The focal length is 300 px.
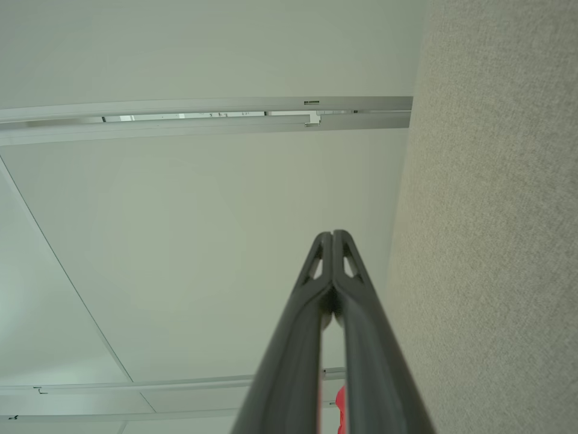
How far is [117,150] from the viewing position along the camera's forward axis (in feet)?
2.276

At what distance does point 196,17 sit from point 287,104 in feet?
0.764

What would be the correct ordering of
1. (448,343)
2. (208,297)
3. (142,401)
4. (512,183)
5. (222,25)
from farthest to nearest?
(142,401) → (208,297) → (222,25) → (448,343) → (512,183)

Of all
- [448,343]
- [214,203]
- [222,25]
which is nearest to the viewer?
[448,343]

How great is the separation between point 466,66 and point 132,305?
99.8 cm

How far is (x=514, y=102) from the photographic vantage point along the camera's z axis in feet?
0.512

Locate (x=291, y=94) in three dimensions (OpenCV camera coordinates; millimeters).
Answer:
(5, -264, 640)

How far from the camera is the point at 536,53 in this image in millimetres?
138

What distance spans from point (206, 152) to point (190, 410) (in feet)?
3.519

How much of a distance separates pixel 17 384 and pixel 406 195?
152.0 centimetres

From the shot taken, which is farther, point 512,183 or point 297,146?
point 297,146

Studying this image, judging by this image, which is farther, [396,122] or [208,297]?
[208,297]

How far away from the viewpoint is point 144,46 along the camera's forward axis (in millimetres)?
607

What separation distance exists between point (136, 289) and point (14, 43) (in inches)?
24.58

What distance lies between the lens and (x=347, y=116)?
0.647m

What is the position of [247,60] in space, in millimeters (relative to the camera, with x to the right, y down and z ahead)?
(-85, -320, 612)

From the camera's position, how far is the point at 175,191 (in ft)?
2.415

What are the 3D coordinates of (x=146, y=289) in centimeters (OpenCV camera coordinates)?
(-40.4, 20.5, 88.2)

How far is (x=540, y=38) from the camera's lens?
0.135 meters

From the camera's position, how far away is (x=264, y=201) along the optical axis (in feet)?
2.454

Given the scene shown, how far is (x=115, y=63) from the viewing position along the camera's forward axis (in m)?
0.624

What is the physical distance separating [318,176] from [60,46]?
58.5cm

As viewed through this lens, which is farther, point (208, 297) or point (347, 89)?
point (208, 297)
